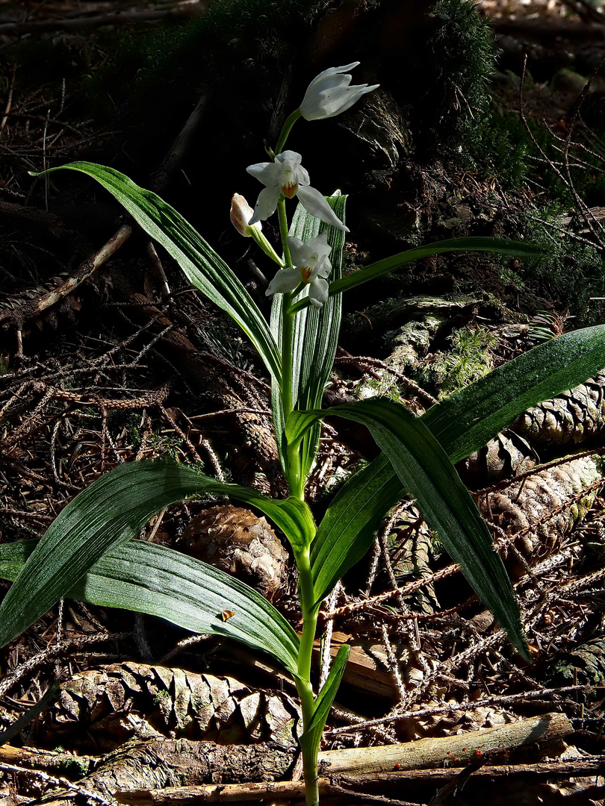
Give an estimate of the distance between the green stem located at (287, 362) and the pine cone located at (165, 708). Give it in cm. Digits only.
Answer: 15.1
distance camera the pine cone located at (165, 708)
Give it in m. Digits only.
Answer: 0.311
